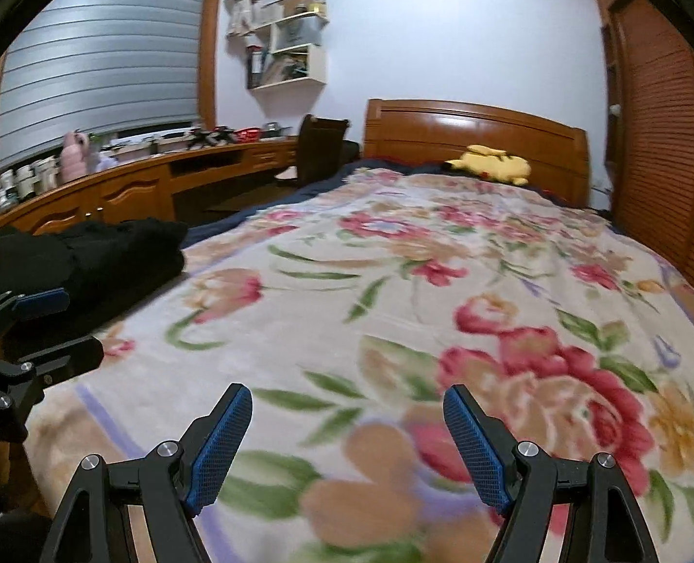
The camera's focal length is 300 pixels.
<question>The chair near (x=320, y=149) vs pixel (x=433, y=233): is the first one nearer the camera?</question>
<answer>no</answer>
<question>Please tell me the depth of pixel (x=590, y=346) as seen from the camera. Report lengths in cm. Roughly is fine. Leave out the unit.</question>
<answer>21</answer>
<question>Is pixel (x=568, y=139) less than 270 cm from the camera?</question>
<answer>yes</answer>
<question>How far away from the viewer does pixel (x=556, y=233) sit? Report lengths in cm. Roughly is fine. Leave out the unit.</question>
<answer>53</answer>
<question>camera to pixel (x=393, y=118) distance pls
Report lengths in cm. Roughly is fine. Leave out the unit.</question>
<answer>165</answer>
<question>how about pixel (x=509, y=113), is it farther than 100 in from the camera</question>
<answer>no</answer>
